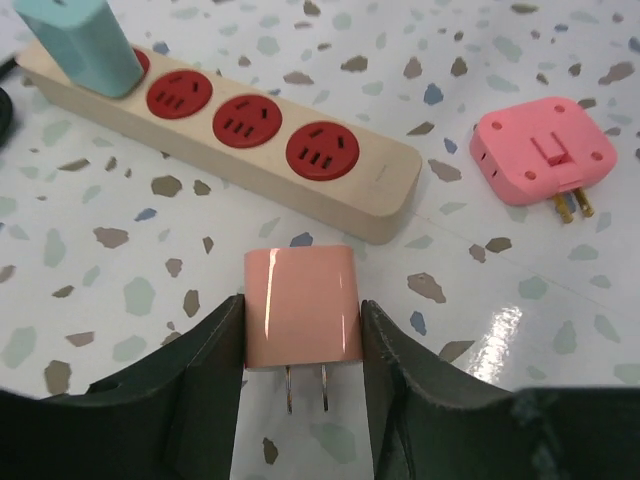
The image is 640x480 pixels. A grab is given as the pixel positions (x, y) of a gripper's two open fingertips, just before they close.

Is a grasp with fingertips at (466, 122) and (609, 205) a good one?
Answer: Yes

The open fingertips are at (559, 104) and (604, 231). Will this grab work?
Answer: Yes

